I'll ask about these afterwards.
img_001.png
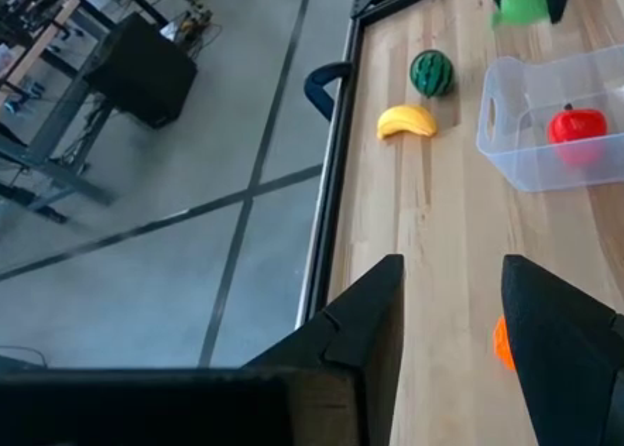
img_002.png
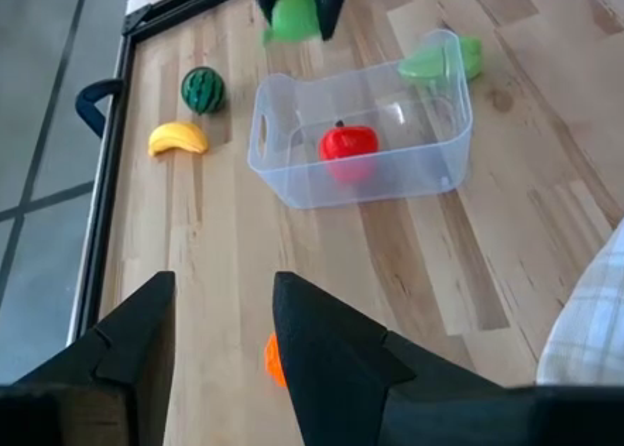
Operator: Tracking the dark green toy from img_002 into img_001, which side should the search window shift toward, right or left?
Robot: right
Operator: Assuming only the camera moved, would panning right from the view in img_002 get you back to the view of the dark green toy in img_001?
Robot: no
